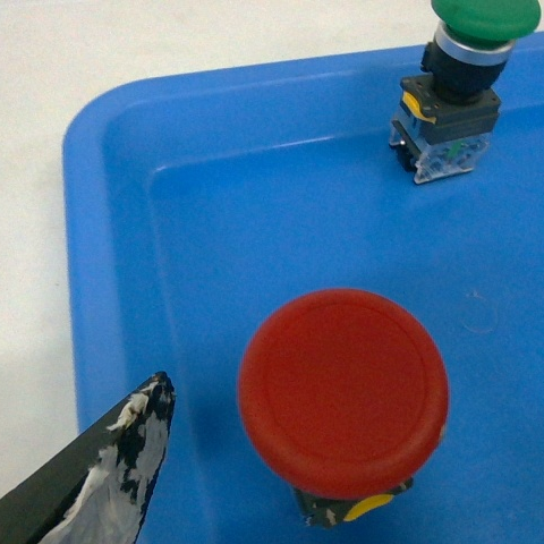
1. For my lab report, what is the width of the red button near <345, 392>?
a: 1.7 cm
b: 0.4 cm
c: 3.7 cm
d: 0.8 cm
c
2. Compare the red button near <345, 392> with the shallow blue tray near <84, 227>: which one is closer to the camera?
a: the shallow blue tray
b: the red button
b
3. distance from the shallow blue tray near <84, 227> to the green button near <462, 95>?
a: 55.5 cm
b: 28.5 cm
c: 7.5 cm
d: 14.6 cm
d
